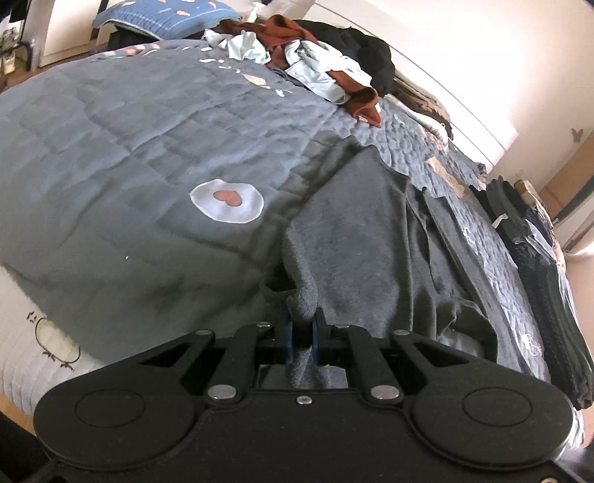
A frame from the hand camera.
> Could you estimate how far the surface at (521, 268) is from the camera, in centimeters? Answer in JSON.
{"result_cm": 68.3}
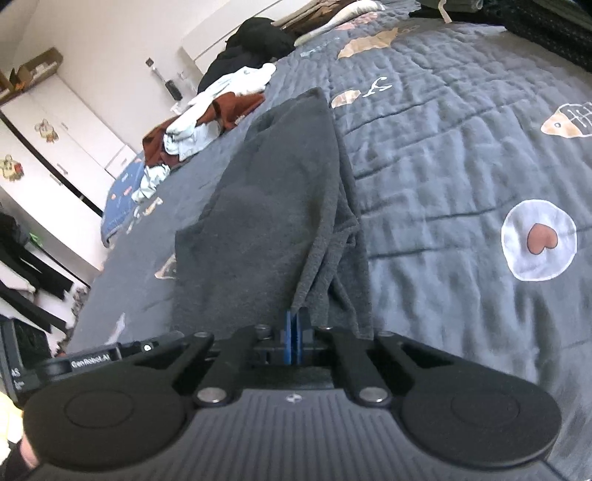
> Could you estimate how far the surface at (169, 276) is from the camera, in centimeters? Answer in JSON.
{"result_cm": 36.5}
